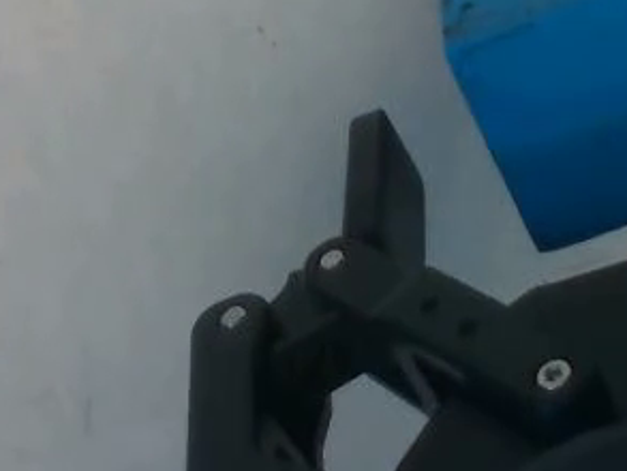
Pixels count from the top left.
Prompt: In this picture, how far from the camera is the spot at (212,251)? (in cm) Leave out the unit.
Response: 37.3

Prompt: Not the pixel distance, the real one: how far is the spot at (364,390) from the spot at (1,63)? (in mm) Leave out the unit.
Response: 144

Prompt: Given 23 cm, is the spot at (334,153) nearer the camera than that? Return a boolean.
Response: false

